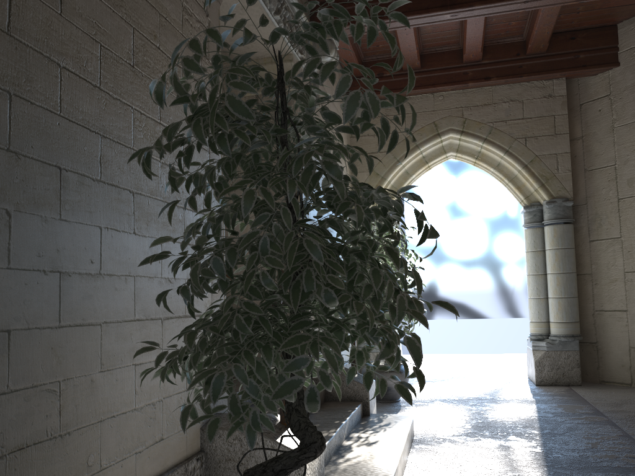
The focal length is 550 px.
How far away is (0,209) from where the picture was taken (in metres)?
1.23

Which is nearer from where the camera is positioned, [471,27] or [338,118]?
[338,118]

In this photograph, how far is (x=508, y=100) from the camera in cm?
541

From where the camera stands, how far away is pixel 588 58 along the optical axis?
5.14 m

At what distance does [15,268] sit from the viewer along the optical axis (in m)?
1.26

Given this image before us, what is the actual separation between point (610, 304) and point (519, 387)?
3.75 feet

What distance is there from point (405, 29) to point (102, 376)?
13.5ft

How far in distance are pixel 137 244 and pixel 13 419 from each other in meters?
0.67

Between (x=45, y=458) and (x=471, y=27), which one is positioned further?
(x=471, y=27)

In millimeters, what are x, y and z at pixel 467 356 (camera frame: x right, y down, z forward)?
(2177, 1339, 7951)

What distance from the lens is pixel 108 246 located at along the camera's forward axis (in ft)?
5.28

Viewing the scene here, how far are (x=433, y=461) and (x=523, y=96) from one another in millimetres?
3916

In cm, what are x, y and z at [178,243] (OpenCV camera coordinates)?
(-51, -8, 203)

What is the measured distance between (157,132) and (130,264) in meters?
0.50

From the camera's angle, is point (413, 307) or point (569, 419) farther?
point (569, 419)

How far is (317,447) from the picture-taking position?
4.29 feet

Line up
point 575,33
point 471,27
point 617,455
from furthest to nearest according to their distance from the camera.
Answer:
point 575,33 > point 471,27 > point 617,455

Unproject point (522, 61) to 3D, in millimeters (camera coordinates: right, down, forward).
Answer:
(1966, -1938, 5270)

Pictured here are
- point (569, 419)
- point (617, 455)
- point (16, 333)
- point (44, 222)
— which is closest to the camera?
point (16, 333)

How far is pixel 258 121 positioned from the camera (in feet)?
4.29

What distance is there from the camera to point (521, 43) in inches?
208

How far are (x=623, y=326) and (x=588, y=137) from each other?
6.00ft

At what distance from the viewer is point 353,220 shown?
1565mm
